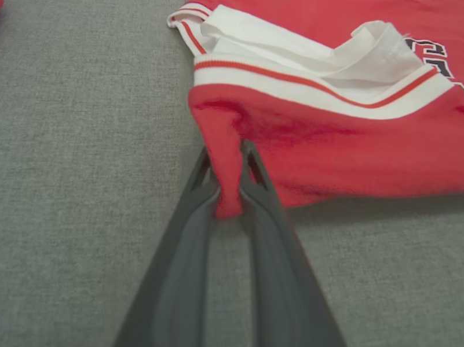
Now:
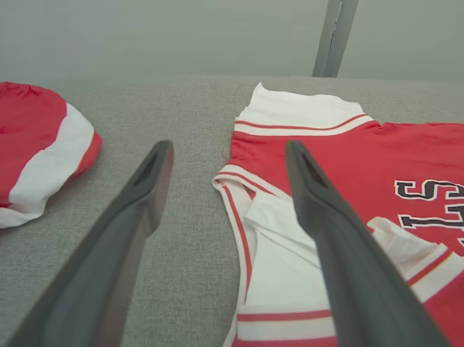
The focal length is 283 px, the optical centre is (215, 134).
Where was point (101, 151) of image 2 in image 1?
[1, 14]
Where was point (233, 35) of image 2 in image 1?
out of view
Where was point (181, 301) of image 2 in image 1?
[115, 204]
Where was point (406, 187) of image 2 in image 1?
hidden
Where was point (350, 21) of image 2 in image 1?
out of view
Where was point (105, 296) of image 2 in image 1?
on the gripper
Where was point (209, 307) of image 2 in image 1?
[155, 211]
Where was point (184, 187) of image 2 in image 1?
[125, 62]
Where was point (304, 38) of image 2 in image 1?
out of view
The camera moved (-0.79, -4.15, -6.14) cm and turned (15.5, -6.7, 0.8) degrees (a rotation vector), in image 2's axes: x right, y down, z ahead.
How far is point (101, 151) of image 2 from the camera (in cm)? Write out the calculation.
In image 1: (1, 14)
Lens distortion: too large to triangulate
Estimated depth ≈ 28.5 cm
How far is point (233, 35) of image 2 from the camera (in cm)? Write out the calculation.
In image 1: out of view, so can't triangulate
Estimated depth ≈ 72.4 cm
